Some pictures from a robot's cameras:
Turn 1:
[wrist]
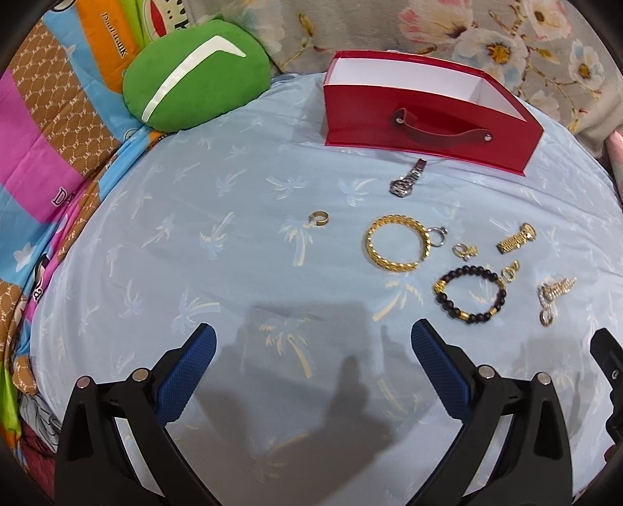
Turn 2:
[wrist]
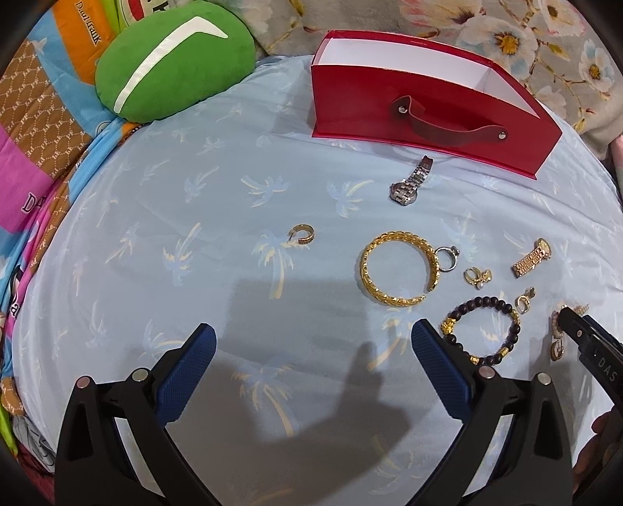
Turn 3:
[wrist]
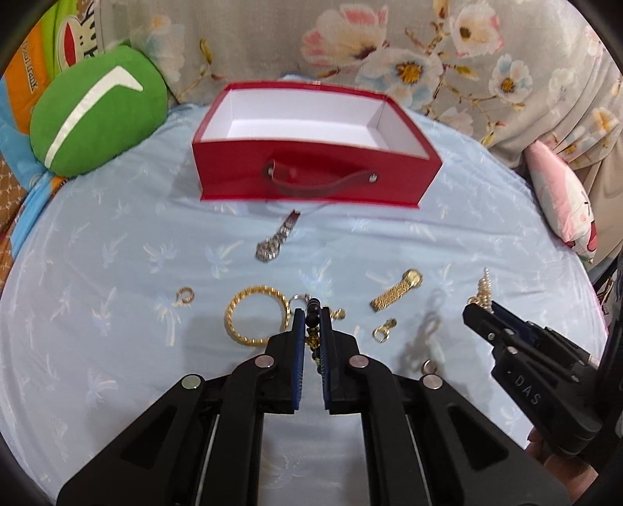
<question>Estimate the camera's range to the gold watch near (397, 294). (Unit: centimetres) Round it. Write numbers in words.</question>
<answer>Twenty-five centimetres.</answer>
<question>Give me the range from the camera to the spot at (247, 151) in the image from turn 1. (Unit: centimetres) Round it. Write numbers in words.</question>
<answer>Thirty-three centimetres.</answer>
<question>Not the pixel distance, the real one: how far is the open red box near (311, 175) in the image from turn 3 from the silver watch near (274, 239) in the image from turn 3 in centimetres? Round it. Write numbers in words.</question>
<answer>Nine centimetres.</answer>
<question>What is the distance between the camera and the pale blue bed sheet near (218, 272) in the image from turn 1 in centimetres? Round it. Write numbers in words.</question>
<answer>Twenty-one centimetres.</answer>
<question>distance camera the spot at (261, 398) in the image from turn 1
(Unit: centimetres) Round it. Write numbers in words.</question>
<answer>Fourteen centimetres.</answer>
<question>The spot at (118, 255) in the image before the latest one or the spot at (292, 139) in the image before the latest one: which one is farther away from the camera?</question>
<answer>The spot at (292, 139) in the image before the latest one.</answer>
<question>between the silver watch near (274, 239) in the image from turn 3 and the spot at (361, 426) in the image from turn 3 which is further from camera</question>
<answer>The silver watch near (274, 239) in the image from turn 3.</answer>
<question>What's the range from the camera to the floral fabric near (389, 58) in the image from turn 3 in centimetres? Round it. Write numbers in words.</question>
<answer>Forty centimetres.</answer>
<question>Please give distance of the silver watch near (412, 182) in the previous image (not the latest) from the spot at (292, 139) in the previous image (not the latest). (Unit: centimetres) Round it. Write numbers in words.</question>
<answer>Fourteen centimetres.</answer>
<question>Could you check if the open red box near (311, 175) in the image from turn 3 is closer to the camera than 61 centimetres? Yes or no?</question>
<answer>Yes.</answer>
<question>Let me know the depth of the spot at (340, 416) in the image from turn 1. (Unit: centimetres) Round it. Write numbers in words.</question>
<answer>Thirteen centimetres.</answer>
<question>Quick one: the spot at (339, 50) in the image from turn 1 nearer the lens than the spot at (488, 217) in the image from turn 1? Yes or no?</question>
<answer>No.</answer>
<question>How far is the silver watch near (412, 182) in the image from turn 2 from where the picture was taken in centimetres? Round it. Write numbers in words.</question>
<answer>Twenty centimetres.</answer>
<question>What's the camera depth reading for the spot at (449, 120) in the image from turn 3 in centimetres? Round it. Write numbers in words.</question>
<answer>Fifty-three centimetres.</answer>
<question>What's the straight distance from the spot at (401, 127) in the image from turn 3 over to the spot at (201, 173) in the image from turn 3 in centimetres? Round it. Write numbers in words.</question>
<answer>Thirty-five centimetres.</answer>
